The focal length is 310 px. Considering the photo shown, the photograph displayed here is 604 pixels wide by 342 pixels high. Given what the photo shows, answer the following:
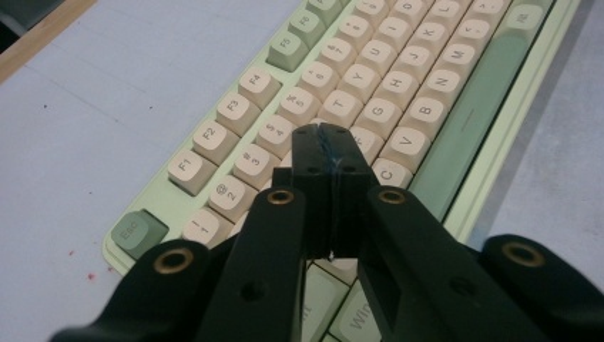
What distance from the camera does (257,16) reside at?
0.816ft

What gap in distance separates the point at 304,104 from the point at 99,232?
0.481 ft

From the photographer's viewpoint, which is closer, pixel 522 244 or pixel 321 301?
pixel 522 244

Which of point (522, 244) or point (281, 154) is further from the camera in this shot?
point (281, 154)

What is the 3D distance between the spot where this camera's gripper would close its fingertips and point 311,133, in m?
0.009

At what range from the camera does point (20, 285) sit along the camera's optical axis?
181mm

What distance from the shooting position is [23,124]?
0.818ft

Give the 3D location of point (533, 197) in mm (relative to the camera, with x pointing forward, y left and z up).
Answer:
(144, -108, -12)

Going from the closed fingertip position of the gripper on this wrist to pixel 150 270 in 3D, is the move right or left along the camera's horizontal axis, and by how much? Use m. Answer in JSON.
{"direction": "left", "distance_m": 0.034}

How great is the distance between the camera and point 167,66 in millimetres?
245

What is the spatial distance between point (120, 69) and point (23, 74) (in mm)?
107

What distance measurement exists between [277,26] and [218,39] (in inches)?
1.91

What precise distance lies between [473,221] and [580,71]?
0.383 ft

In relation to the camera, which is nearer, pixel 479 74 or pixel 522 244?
pixel 522 244

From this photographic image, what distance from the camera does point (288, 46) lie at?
16.9 centimetres

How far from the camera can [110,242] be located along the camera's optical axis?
0.145 meters

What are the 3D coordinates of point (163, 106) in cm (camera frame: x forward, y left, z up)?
(22.5, 10.2, 4.8)

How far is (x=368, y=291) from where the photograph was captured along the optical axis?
0.080m

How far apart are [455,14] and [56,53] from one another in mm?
337

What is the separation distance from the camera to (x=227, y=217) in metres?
0.140

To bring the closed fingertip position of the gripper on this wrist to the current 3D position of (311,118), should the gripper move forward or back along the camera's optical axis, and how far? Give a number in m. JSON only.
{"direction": "forward", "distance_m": 0.048}

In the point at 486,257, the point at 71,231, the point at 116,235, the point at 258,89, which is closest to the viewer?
the point at 486,257

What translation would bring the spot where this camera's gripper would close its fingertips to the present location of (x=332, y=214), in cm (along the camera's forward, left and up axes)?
(-2.0, -0.4, -1.7)

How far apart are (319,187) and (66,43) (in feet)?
1.093

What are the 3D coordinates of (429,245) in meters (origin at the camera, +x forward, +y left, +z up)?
(0.062, -0.025, -0.015)

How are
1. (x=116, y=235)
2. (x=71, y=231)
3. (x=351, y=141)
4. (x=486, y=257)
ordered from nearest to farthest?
(x=486, y=257) < (x=351, y=141) < (x=116, y=235) < (x=71, y=231)

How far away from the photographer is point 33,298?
175 mm
